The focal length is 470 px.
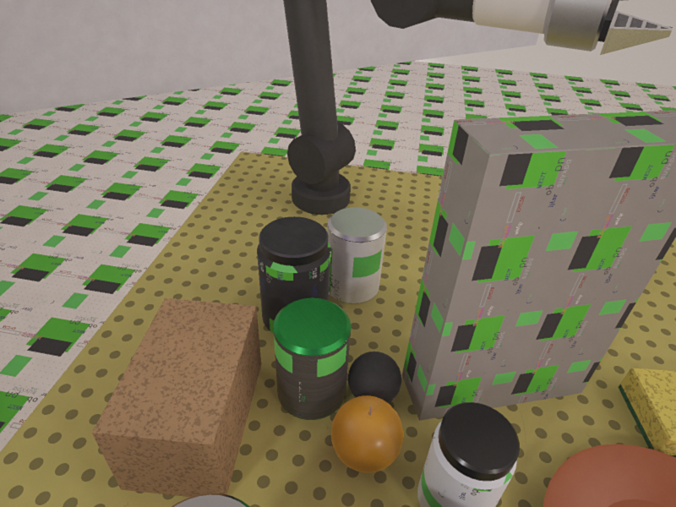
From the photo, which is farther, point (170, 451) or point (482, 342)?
point (482, 342)

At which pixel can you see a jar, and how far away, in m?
(469, 458), 0.341 m

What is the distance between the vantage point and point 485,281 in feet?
1.231

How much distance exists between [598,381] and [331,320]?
33.2 cm

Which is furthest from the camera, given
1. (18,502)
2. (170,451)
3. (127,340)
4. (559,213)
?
(127,340)

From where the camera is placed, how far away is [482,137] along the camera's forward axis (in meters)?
0.321

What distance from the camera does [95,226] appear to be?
215.7 centimetres

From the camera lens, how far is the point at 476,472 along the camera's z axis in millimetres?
336

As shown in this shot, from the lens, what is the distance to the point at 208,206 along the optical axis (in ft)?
2.602

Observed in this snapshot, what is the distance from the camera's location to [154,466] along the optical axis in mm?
388

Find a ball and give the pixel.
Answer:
[374, 376]

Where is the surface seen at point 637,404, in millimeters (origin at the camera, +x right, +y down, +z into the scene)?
(319, 160, 496)

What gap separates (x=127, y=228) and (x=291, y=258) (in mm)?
1912

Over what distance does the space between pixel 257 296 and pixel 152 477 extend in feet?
0.879

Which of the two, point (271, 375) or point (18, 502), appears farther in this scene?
point (271, 375)

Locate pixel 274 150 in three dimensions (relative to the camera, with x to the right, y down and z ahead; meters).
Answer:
(-0.391, -0.629, 2.855)

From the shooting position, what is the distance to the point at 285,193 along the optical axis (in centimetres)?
83.7

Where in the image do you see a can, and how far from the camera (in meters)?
[312,357], 0.418 meters

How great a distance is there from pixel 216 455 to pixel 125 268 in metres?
1.754

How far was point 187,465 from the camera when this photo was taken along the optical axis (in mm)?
381
